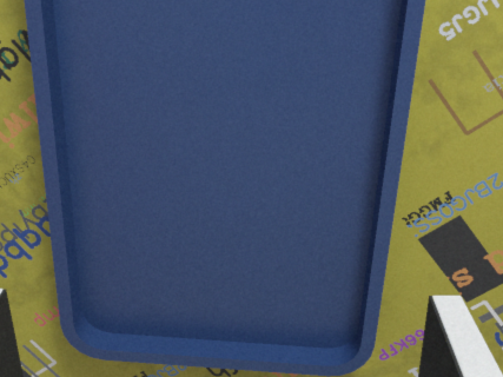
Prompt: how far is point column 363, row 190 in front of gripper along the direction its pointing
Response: It's 11.6 centimetres.

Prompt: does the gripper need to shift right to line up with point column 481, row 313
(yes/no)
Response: Yes.

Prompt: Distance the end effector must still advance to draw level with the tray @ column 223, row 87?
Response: Approx. 11.7 centimetres.

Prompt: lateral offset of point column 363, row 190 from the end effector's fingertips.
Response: My estimate is 4.6 centimetres right.

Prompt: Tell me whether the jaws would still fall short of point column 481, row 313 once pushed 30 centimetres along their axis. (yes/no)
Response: No.

